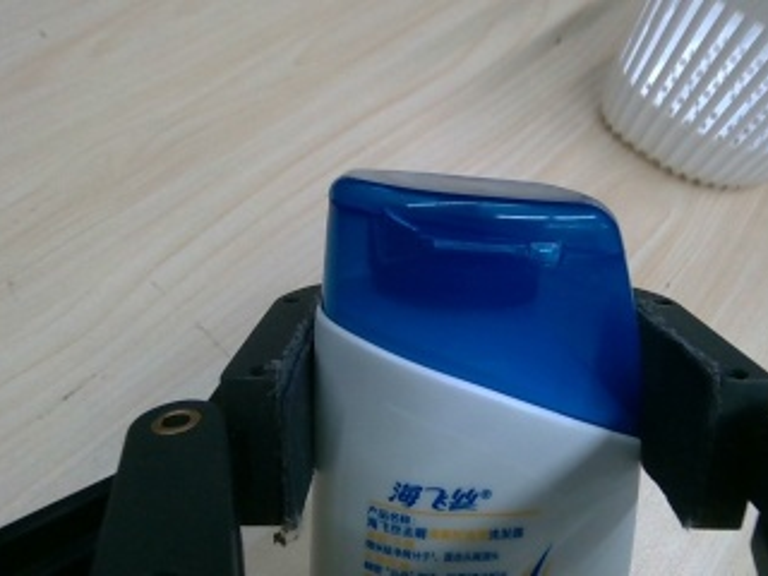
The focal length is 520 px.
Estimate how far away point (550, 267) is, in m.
0.075
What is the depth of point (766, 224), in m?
0.258
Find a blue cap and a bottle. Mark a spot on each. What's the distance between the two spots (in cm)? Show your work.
Blue cap: at (476, 282), depth ≈ 7.4 cm
Bottle: at (478, 363), depth ≈ 7.4 cm
Offset across the image ≈ 1.2 cm
Depth offset = 7.4 - 7.4 = 0.0 cm
Total distance = √(offset across the image² + depth offset²) = √(1.2² + 0.0²) = 1.2 cm
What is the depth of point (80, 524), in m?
0.063
